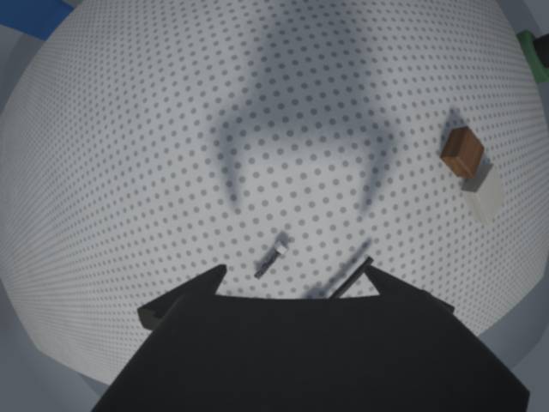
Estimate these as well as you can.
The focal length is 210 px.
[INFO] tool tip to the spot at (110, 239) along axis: 3.9 cm.
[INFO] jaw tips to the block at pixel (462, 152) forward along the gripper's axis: 0.6 cm.
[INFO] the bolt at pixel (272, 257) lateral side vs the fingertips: Left.
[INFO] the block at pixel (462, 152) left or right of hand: Right.
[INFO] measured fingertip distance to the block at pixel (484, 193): 17.5 cm.
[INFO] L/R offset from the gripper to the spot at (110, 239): Left: 18.7 cm.
